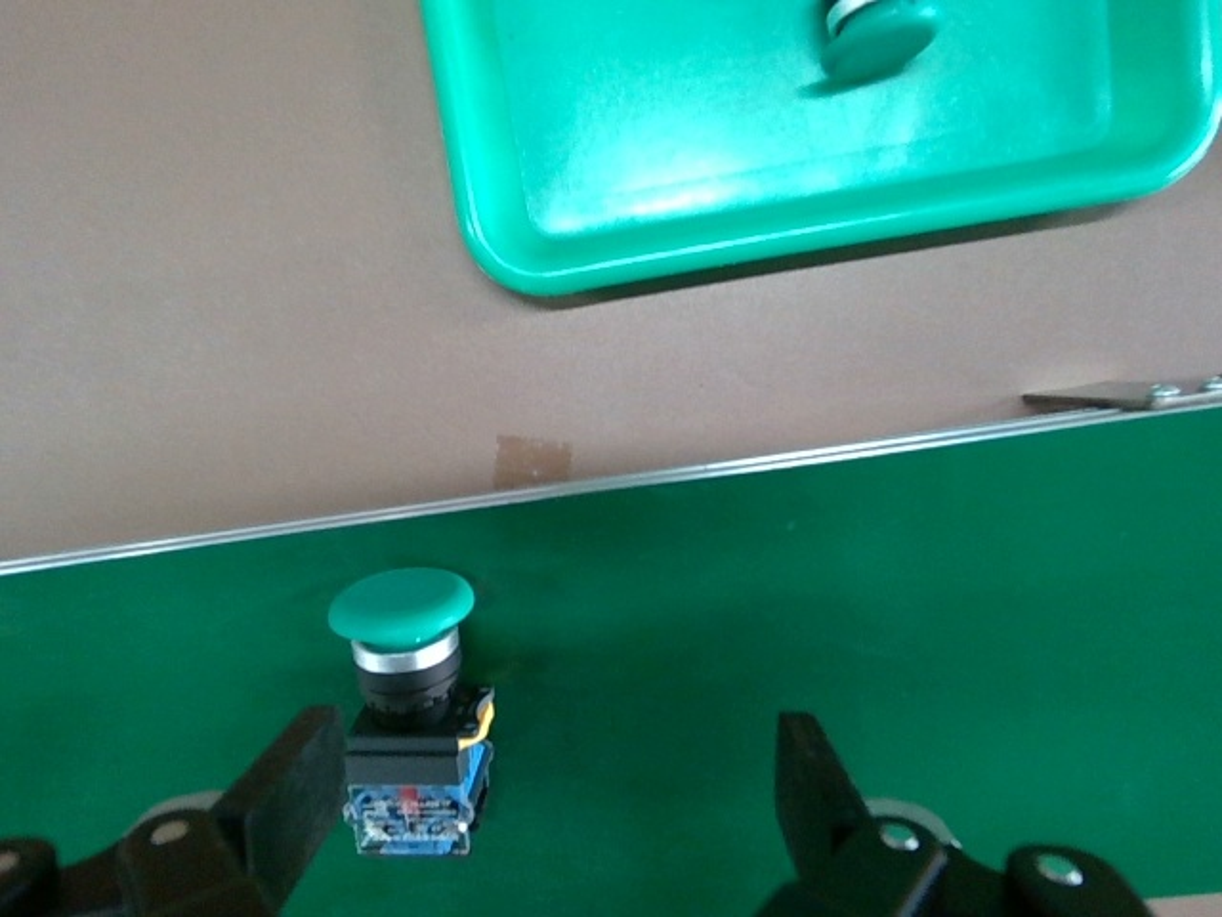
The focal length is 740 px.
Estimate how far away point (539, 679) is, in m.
0.23
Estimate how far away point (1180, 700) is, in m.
0.22
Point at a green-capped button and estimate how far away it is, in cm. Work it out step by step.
Pixel: (396, 610)
Endpoints: (331, 609), (470, 609)
Span in pixels = 470 - 331 = 139 px
True span: about 3.9 cm
Distance = focal length * true span / span in pixels = 740 * 3.9 / 139 = 20.8 cm
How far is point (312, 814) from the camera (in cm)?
13.3
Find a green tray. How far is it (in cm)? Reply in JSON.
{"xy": [634, 138], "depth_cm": 26.9}
